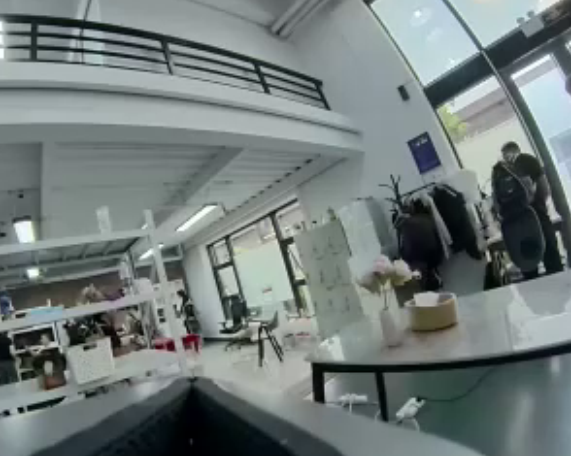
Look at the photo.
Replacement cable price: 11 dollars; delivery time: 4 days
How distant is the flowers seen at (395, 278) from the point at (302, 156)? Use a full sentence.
The distance from the point at (302, 156) to the flowers seen at (395, 278) is 380 cm.

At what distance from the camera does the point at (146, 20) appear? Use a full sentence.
From the viewpoint of this photo, the point at (146, 20) is 279 cm away.

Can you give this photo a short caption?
A bright, high-ceilinged workspace with a table, shelves and a person by the tall windows.

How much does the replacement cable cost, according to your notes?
The replacement cable costs 11 dollars.

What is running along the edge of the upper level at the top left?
A black railing

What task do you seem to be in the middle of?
No clear task is under way; the view just shows a room, with nothing plainly being handled.

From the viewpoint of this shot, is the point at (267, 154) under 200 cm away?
No

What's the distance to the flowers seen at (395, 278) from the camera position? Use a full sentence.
The camera is separated from the flowers seen at (395, 278) by 100 cm.

